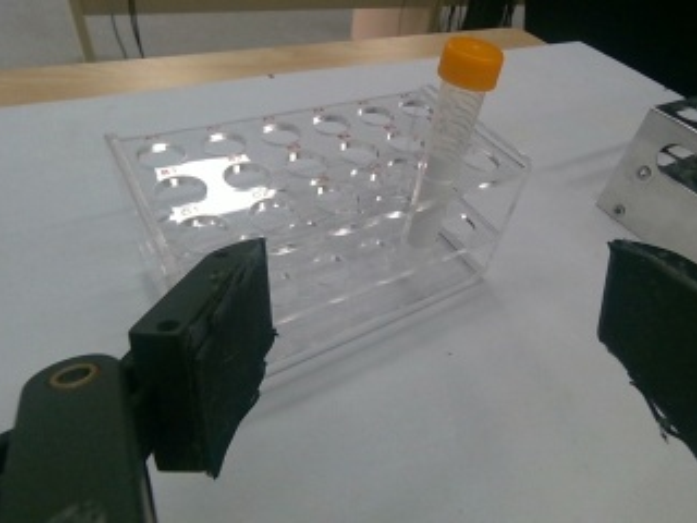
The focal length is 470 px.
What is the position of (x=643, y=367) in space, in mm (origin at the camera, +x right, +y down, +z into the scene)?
(55, 20, 83)

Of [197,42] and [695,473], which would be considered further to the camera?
[197,42]

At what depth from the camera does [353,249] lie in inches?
7.40

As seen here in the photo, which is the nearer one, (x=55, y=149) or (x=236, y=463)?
(x=236, y=463)

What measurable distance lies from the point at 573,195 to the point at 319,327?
212 mm

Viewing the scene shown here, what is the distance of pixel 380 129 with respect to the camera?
21.2 cm

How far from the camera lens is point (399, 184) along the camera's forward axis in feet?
0.587

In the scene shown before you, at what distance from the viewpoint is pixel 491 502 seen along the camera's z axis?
0.559 ft

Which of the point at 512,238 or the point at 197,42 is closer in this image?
the point at 512,238

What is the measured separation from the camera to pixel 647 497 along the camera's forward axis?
0.574 ft

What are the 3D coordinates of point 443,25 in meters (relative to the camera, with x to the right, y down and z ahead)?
(0.365, -0.907, 1.784)

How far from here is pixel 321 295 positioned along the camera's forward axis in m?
0.194

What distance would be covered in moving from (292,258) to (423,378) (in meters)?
0.080

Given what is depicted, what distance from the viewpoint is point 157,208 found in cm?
16.1

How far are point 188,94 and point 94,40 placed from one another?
1.351 m

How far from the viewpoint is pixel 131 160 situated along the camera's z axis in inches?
7.00

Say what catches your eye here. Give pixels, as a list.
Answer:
- clear rack [253, 205]

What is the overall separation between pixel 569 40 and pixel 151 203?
141.6cm
